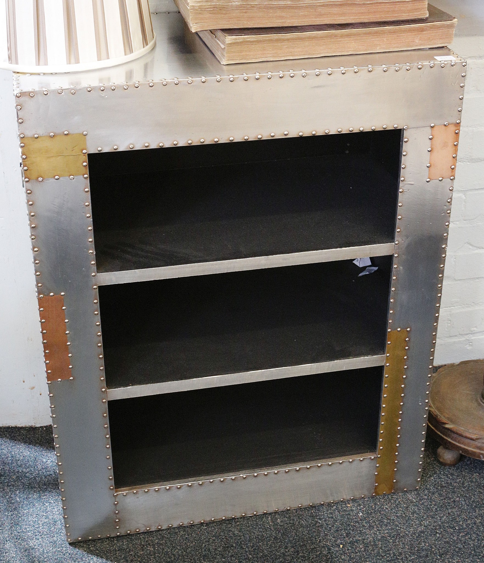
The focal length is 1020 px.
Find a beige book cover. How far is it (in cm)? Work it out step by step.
Pixel: (328, 39)
Edge pixels: (207, 45), (455, 27)
Apparent span = sqrt((455 - 207)^2 + (45 - 27)^2) = 249 px
True span ≈ 43.5 cm
Depth = focal length * true span / apparent span = 1020 * 43.5 / 249 = 178.2 cm
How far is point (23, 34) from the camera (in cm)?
171.9
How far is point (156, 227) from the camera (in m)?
1.98
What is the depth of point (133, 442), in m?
2.23
